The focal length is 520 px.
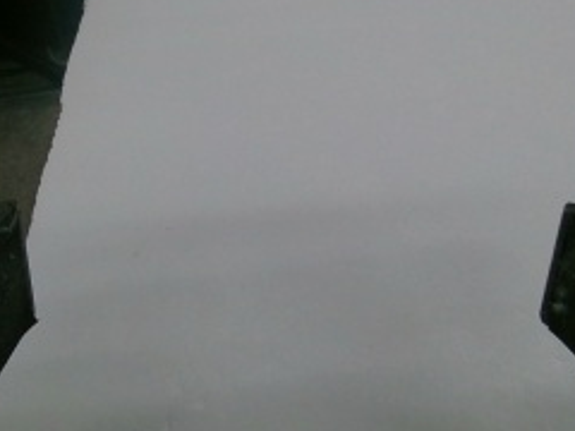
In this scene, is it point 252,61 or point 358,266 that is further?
point 252,61

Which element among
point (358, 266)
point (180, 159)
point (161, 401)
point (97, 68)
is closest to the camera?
point (161, 401)

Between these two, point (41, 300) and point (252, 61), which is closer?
point (41, 300)

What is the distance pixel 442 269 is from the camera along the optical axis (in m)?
0.152

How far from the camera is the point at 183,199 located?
171mm

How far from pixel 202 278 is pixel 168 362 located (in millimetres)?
27

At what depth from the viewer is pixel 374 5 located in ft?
0.805

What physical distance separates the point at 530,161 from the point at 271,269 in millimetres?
94

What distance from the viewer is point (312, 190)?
0.566 ft

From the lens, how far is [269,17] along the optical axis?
24.3cm

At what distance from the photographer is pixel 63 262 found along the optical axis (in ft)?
0.508

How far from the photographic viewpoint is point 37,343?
137 mm

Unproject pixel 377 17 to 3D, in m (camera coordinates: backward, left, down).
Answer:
(-0.239, -0.040, -0.090)

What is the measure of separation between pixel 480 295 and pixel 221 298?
71 mm

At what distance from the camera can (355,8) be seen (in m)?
0.245

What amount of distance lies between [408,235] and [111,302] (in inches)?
3.54

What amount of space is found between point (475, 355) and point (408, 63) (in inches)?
4.96

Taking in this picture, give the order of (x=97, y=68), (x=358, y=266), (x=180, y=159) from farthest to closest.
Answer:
(x=97, y=68)
(x=180, y=159)
(x=358, y=266)

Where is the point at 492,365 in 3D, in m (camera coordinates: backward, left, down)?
(-0.134, -0.050, 0.037)

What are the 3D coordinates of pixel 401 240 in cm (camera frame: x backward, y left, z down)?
(-15.9, -3.3, 0.7)

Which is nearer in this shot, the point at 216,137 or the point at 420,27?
the point at 216,137

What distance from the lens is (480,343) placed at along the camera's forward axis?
0.138 meters

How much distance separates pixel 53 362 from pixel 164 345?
30mm
